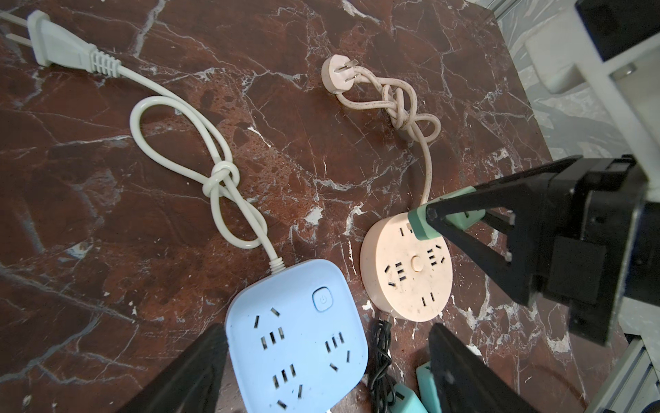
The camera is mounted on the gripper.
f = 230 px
With x set to the blue power strip at pixel (285, 357)'s center column, would img[:, x:] contain the round pink power strip at pixel (406, 272)'s center?
Yes.
If the blue power strip at pixel (285, 357) were stacked directly on top of the round pink power strip at pixel (406, 272), which way would the blue power strip at pixel (285, 357) have to shift sideways in the image: right or left?
Right.
